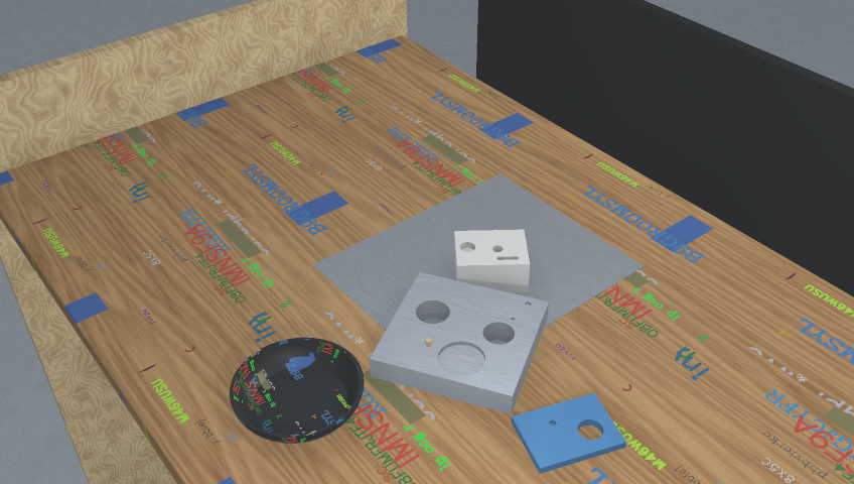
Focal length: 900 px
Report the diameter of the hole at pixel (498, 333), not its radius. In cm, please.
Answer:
3.5 centimeters
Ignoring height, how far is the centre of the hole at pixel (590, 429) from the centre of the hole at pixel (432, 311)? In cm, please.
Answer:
22.0 centimeters
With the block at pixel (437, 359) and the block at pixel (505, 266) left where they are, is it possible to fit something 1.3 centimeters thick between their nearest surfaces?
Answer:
no
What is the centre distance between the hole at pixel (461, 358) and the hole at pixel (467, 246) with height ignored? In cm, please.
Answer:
16.9 centimeters
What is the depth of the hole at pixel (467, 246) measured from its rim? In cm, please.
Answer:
0.8 centimeters
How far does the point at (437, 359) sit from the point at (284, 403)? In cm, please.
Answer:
16.7 centimeters
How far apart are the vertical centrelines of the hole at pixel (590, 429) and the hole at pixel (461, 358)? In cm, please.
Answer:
15.1 centimeters
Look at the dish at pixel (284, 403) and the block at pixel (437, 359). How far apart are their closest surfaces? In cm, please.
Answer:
1.4 centimeters
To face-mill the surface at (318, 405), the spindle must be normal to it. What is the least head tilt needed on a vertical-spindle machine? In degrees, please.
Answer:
0°
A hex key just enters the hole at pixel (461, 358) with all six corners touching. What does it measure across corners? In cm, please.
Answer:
5.1 centimeters
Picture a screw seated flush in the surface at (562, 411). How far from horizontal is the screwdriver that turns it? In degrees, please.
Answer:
90°
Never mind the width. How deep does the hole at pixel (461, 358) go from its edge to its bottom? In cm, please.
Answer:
0.5 centimeters
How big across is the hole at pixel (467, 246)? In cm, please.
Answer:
1.9 centimeters
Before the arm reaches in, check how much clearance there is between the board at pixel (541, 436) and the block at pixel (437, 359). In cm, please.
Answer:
0.9 centimeters
